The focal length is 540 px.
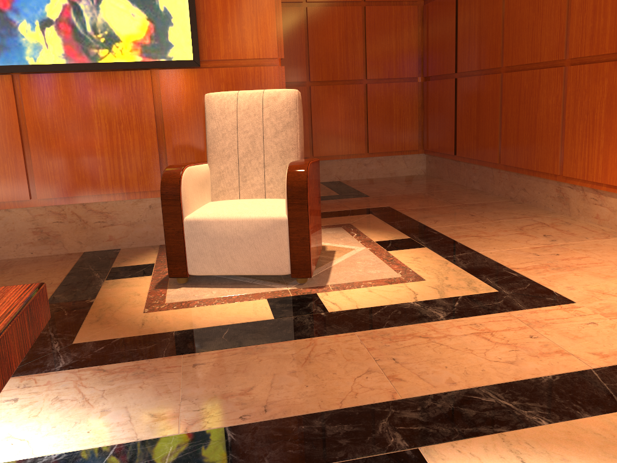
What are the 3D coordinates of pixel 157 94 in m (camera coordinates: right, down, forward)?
(-0.95, -0.86, 3.36)

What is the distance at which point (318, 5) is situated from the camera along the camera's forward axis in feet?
18.2

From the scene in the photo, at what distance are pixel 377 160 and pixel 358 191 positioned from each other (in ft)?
3.08

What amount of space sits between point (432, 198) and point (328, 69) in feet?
6.32

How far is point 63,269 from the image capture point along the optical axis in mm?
3133

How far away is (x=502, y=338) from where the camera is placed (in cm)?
201

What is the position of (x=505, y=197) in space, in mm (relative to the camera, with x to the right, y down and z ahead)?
(1697, -292, 4648)

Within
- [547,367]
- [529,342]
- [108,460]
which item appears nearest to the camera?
[108,460]

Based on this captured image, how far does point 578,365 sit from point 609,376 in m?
0.10

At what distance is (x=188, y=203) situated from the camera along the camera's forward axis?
2.70 metres

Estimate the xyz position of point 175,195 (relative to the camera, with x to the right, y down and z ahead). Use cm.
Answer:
(-65, -18, 264)

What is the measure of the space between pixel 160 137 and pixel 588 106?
9.09 ft

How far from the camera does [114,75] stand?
128 inches

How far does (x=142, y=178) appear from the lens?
3.43 meters

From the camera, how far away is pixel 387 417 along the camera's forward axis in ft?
5.12

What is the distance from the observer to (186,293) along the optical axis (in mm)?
2646

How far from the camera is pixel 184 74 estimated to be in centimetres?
334

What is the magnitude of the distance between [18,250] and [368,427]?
279 centimetres

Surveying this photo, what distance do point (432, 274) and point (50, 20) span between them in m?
2.58

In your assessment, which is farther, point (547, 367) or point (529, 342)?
point (529, 342)

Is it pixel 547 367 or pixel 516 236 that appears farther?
pixel 516 236

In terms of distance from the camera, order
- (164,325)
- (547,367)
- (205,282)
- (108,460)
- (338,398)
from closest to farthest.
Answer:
(108,460) < (338,398) < (547,367) < (164,325) < (205,282)

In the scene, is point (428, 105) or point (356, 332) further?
point (428, 105)
